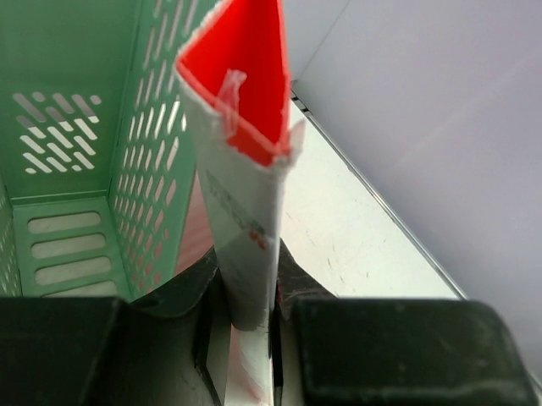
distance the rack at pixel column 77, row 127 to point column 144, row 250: 4 inches.
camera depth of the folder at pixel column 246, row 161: 2 inches.
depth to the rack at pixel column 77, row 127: 9 inches.
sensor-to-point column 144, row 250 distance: 9 inches.
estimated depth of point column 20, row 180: 10 inches.
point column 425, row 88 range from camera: 19 inches.
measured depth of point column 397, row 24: 19 inches.
